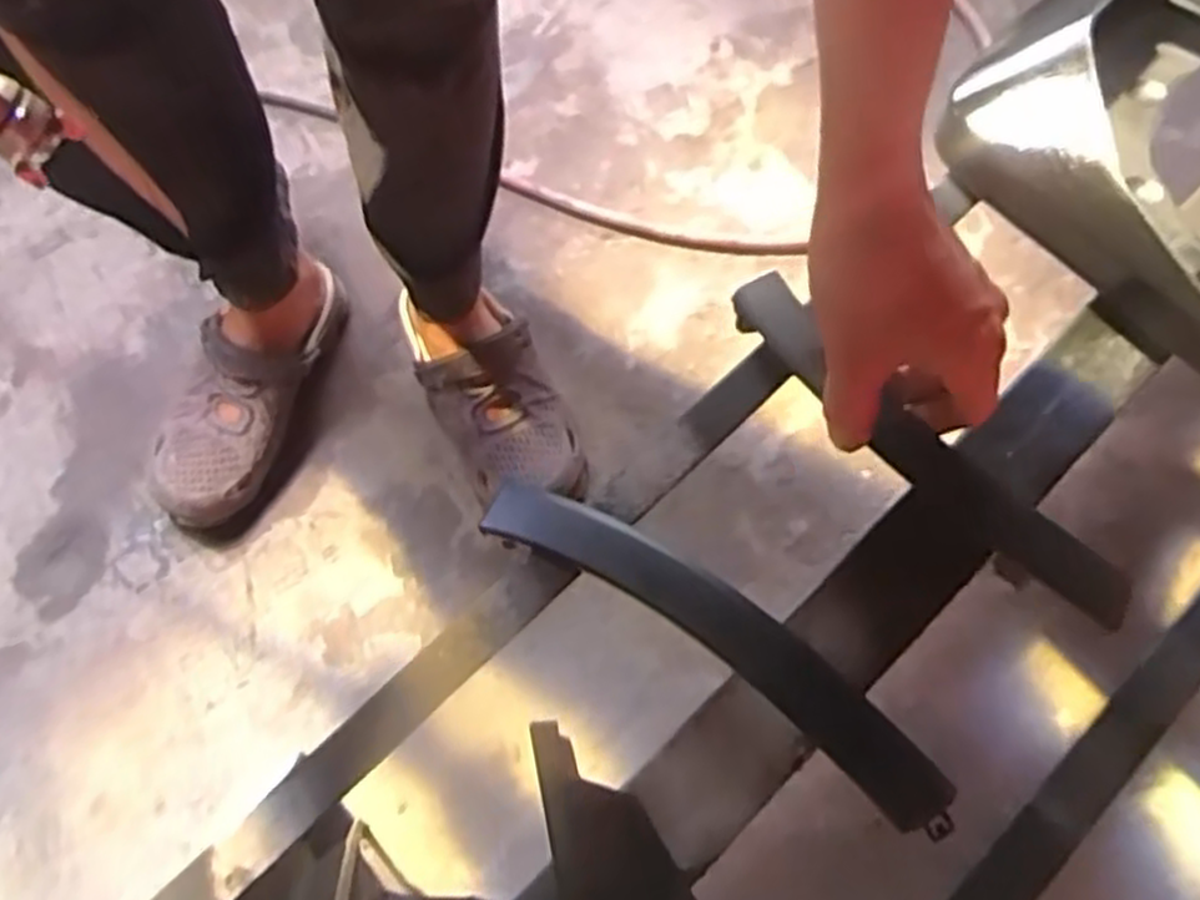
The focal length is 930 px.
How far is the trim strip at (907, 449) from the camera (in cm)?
47.0
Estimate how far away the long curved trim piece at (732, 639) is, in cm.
42.4
